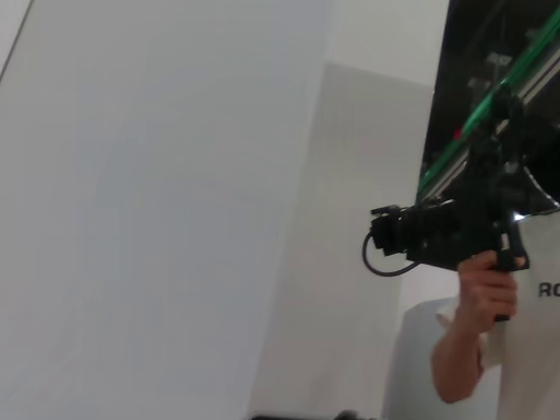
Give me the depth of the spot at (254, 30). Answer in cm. Roughly 89.6 centimetres from the viewpoint.
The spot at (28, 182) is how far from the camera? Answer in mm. That's 779 millimetres.
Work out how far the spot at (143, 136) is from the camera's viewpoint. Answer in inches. About 32.4 inches from the camera.
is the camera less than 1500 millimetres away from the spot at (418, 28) no
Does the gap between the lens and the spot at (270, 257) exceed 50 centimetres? yes
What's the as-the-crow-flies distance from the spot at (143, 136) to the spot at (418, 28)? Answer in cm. It's about 147.3 centimetres.
